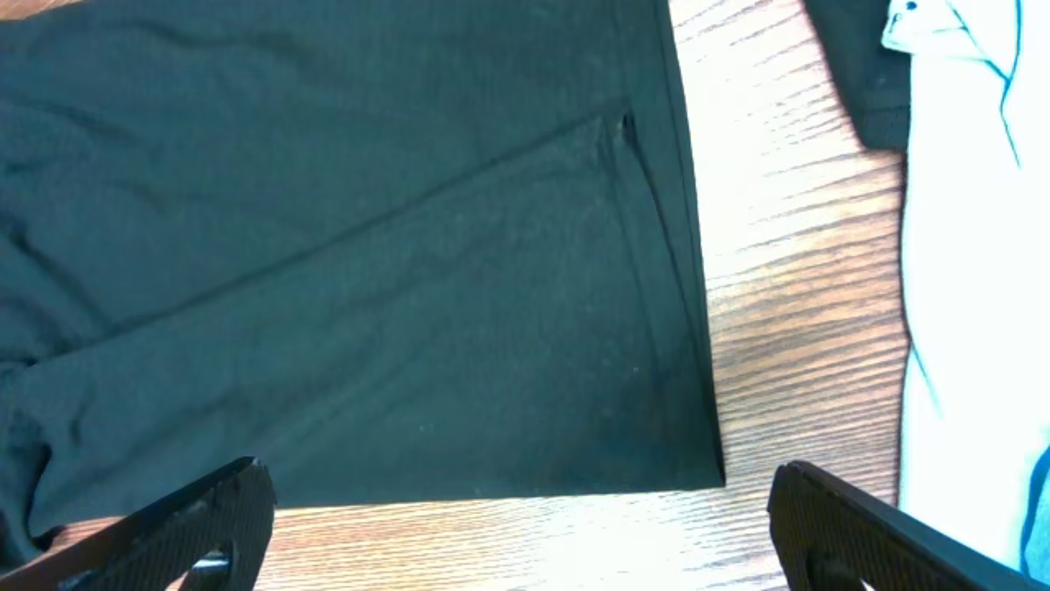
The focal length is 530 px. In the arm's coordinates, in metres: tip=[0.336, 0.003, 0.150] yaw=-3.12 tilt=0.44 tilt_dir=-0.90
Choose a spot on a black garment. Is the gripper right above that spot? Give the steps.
Black garment: pixel (351, 279)
Where the gripper would land: (618, 342)
Offset right in the picture ≈ -0.143 m
Offset up in the picture ≈ 0.025 m
Picture right, in the arm's axes = (cos(yaw), sin(yaw)) = (cos(-3.12), sin(-3.12)) = (-1.000, -0.022)
Picture up, in the arm's axes = (-sin(yaw), cos(yaw)) = (0.022, -1.000)
Move = offset right × picture right + offset up × picture up = -0.143 × (-1.000, -0.022) + 0.025 × (0.022, -1.000) = (0.144, -0.022) m
New position = tip + move = (0.336, 0.003) + (0.144, -0.022) = (0.480, -0.019) m
Length of the move = √(0.144² + (-0.022)²) = 0.146 m
Lined up (within 0.02 m)? 0.146 ≥ 0.02, so no
